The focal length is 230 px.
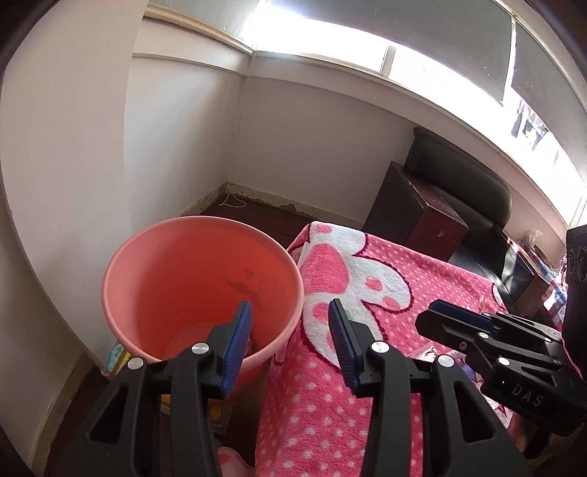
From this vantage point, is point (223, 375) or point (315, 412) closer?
point (223, 375)

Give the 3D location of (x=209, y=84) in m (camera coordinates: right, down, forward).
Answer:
(-0.388, -0.769, 0.800)

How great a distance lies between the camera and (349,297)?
0.293 meters

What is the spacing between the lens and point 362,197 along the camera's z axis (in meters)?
1.353

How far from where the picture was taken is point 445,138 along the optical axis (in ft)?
3.155

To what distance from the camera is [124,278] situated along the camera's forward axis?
0.700 ft

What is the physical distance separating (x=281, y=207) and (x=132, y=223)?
0.973m

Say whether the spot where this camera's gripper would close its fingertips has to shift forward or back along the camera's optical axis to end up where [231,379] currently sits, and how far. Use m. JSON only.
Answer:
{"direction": "back", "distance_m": 0.056}

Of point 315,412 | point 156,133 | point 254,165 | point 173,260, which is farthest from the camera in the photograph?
point 254,165

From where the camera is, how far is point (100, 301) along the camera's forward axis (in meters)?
0.372

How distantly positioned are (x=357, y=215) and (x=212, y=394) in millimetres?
1474

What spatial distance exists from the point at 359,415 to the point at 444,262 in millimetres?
391

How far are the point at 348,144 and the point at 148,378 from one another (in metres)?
1.344

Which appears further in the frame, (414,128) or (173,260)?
(414,128)

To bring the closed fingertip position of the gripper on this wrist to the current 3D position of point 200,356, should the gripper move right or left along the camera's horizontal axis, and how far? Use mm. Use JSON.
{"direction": "left", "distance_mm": 34}

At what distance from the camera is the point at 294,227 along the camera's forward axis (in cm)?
136.2

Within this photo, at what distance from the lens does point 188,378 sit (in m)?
0.061

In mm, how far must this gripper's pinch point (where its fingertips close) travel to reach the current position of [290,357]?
119

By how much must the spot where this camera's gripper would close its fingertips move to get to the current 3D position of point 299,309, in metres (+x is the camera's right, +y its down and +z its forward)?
(0.007, 0.024, 0.087)

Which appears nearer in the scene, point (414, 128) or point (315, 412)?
point (315, 412)

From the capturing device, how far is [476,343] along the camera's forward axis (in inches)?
3.56

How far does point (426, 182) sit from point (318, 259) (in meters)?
0.960

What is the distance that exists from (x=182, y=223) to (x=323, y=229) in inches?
9.07

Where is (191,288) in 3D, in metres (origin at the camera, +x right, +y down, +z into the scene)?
(-0.165, 0.064, 0.341)

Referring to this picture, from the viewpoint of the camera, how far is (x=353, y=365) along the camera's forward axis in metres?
0.073

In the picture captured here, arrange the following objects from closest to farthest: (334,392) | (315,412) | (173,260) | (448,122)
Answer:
(315,412) → (334,392) → (173,260) → (448,122)

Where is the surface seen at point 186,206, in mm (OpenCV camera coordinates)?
(-559, -223, 1088)
